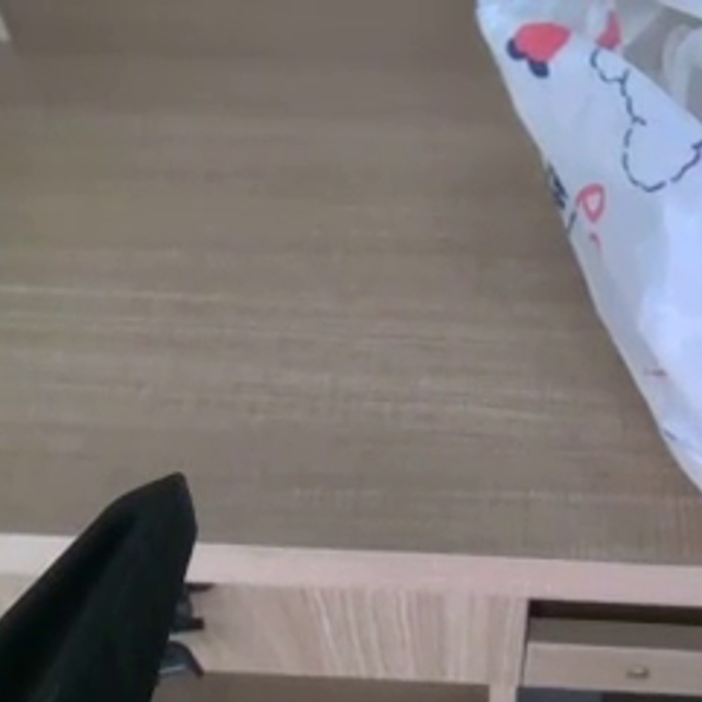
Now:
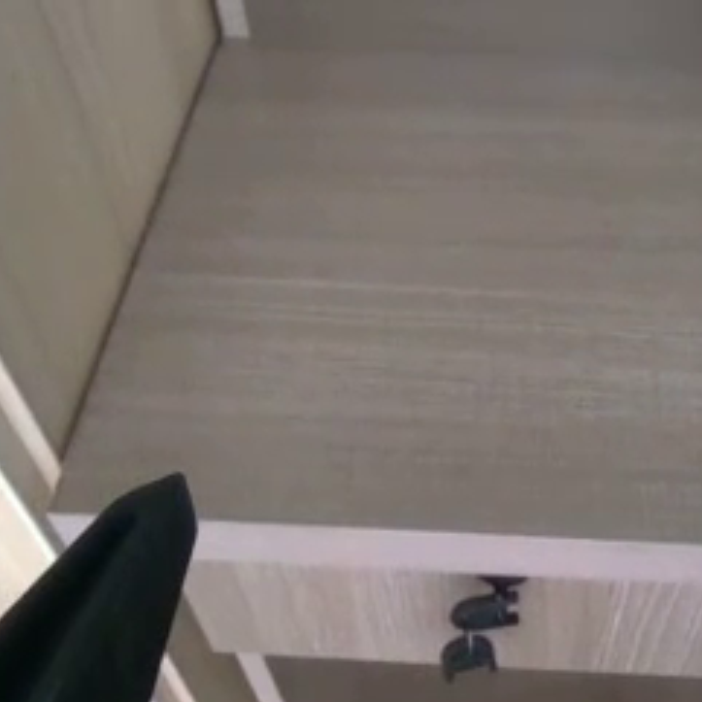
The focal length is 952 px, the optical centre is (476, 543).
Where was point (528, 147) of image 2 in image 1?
[266, 150]
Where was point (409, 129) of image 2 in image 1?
[150, 133]
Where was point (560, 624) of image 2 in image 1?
[274, 630]
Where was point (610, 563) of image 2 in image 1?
[256, 568]
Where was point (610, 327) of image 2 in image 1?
[302, 330]
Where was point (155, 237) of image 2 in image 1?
out of view
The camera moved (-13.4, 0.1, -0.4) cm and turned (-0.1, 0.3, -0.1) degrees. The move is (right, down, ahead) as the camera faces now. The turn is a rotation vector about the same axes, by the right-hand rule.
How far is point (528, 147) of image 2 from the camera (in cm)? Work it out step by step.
Same point in image 1: (266, 150)
Lens distortion: small
With the camera's turn undone = (266, 150) rotated by (0.1, -0.3, 0.1) degrees = (261, 147)
Parallax in x = 261 - 528 = -267 px
Pixels from centre = 261 - 476 = -215 px
Depth = (focal length · move right - pixels from centre · move ahead) / parallax = (952 · (-13.4) - (-215) · (-0.4)) / (-267) = (-12756.8 - 86) / (-267) = -12842.8 / (-267) = 48.1 cm
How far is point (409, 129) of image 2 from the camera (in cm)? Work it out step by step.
Same point in image 1: (150, 133)
Lens distortion: small
With the camera's turn undone = (150, 133) rotated by (0.1, -0.3, 0.1) degrees = (145, 130)
Parallax in x = 145 - 409 = -264 px
Pixels from centre = 145 - 476 = -331 px
Depth = (focal length · move right - pixels from centre · move ahead) / parallax = (952 · (-13.4) - (-331) · (-0.4)) / (-264) = (-12756.8 - 132.4) / (-264) = -12889.2 / (-264) = 48.8 cm
